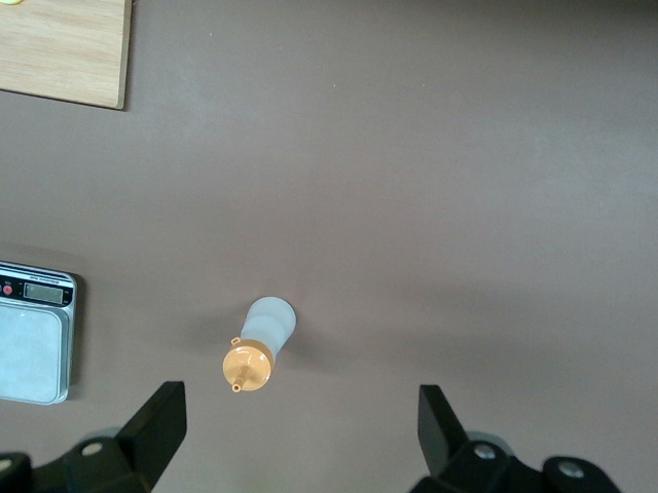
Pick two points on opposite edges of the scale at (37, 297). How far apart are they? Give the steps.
Physical size: about 19.9 cm
Opposite edges: (38, 268), (38, 404)
Size in the image = 404 - 268 = 136 px
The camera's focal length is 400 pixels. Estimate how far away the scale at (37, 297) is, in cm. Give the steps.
Distance from the camera = focal length * physical size / size in the image = 400 * 19.9 / 136 = 58.5 cm
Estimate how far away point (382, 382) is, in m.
0.60
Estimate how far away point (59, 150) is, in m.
0.55
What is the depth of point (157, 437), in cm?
12.6
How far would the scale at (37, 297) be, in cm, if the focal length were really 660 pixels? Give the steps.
Distance from the camera = focal length * physical size / size in the image = 660 * 19.9 / 136 = 96.6 cm
